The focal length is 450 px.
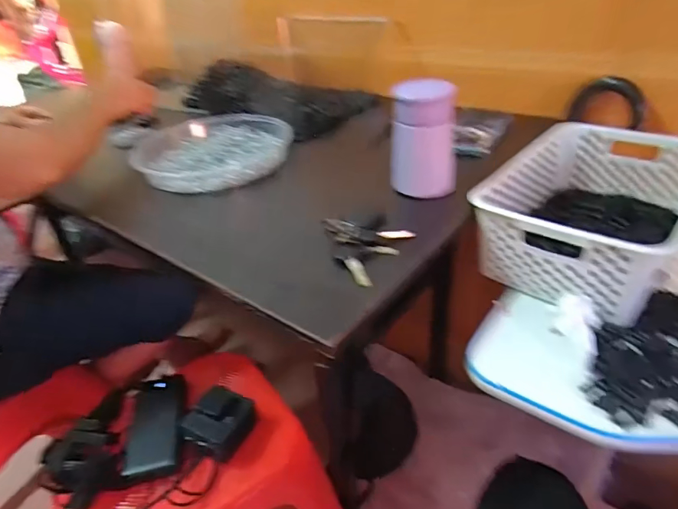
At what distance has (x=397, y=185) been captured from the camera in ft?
1.843

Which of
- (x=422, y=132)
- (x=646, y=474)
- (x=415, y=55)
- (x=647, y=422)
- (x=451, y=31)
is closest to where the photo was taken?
(x=647, y=422)

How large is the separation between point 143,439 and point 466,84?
2.520 ft

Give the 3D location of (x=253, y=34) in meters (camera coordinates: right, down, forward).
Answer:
(-0.197, -0.505, 1.034)

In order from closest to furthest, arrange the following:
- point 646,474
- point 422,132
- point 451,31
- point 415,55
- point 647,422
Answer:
point 647,422, point 422,132, point 451,31, point 415,55, point 646,474

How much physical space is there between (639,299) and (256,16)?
0.934m

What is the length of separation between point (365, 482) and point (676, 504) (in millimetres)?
816

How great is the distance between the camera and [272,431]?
62.0cm

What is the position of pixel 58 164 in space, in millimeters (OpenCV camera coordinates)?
(-372, -119, 596)

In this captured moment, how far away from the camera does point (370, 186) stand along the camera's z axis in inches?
31.47

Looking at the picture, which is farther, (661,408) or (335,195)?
(335,195)

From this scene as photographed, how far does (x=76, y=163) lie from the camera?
66.3 centimetres

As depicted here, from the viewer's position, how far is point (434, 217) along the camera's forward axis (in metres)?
0.559

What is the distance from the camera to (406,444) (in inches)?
30.80

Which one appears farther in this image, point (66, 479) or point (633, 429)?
point (66, 479)

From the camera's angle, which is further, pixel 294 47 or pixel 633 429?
pixel 294 47

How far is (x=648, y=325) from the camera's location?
47.4 cm

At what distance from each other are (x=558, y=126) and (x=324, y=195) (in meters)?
0.384

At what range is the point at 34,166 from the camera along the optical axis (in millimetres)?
561

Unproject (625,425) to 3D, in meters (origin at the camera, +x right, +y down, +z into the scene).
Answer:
(0.254, 0.152, 0.397)

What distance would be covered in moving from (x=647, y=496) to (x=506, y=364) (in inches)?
38.86

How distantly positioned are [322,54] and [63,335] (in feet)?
2.539

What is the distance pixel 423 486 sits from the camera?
2.801 ft
